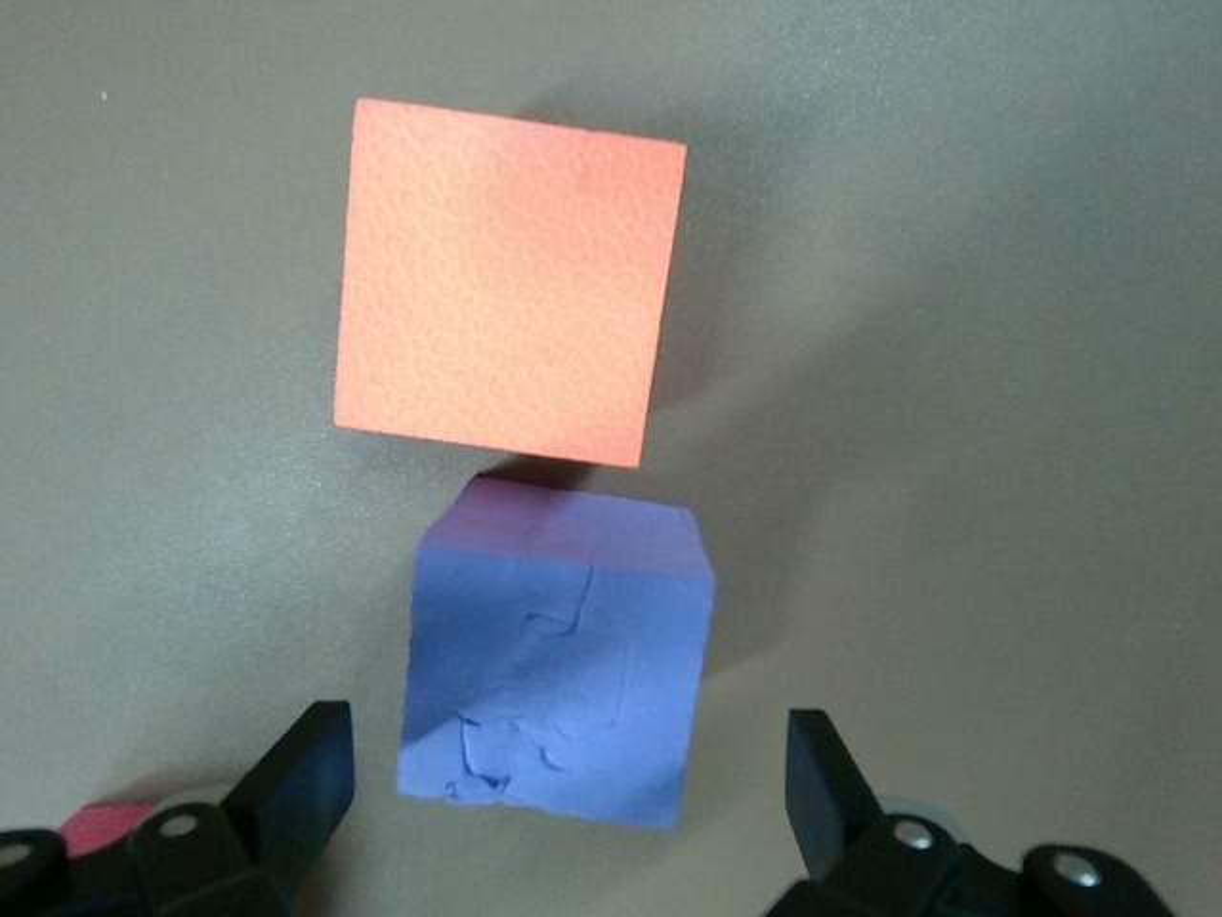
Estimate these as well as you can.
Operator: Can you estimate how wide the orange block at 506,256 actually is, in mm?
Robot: 59 mm
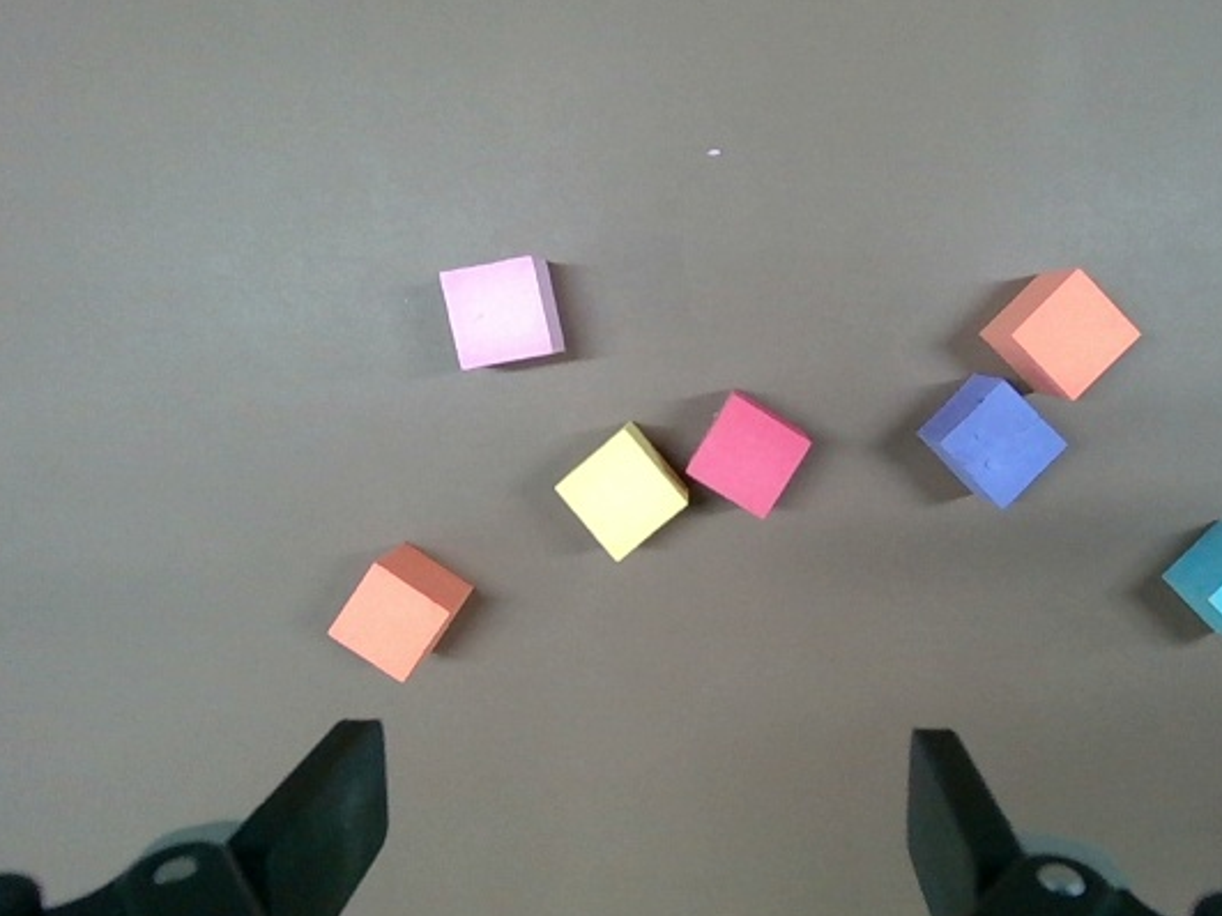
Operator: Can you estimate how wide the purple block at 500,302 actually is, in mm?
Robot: 68 mm
